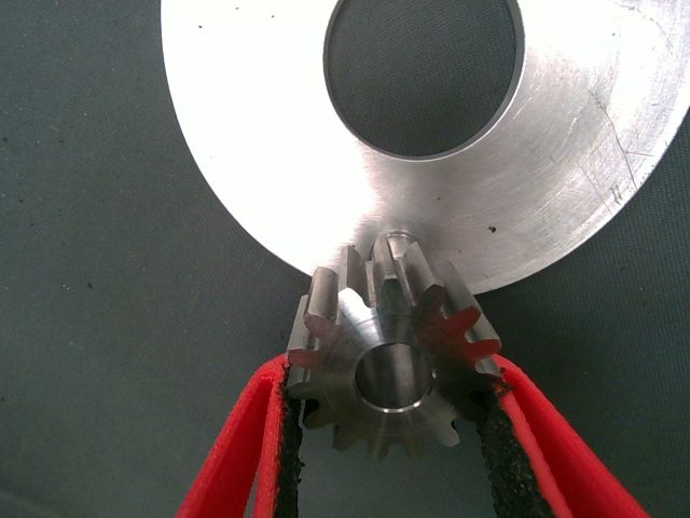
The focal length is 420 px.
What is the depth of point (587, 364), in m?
0.143
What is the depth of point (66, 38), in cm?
12.2
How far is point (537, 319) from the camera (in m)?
0.137
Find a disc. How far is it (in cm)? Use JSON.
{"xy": [590, 113], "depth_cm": 11.1}
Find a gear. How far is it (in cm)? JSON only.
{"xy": [394, 342], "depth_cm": 7.6}
